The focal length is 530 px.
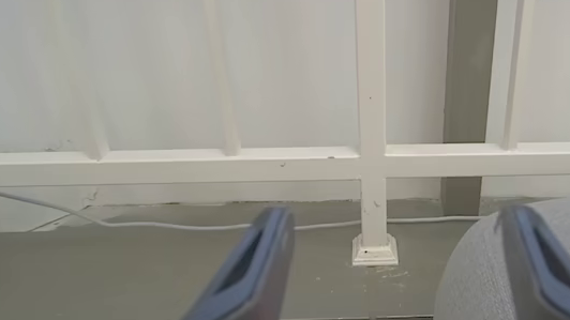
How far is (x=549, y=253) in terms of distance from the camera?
0.281ft

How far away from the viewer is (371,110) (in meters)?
0.716

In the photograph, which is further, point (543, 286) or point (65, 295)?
point (65, 295)

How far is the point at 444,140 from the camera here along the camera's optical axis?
96.9 centimetres

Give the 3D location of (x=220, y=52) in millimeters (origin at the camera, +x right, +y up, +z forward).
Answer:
(-82, 141, 724)

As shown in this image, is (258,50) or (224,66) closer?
(224,66)

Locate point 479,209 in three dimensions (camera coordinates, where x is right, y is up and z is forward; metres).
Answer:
(0.366, -0.093, 0.941)

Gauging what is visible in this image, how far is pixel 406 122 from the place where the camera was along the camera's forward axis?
3.267 feet

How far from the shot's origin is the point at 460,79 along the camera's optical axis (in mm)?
871

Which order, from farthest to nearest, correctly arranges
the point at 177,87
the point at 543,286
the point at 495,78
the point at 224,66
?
the point at 177,87
the point at 495,78
the point at 224,66
the point at 543,286

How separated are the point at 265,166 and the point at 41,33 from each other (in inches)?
19.42

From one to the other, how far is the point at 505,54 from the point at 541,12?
0.321 feet

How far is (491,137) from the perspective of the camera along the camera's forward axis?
91.1 cm

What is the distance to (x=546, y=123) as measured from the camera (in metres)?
0.935

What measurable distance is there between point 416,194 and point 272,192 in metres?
0.282

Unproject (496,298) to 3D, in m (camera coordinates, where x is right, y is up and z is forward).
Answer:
(0.159, -0.105, 0.371)

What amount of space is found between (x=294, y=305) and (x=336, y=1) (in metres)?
0.512

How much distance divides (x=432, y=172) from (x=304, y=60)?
345 millimetres

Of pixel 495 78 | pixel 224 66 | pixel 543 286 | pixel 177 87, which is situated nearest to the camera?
pixel 543 286

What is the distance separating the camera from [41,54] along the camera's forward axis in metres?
1.001

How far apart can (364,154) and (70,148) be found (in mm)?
607

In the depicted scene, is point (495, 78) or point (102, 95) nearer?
point (495, 78)

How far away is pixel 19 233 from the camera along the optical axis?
1010 millimetres
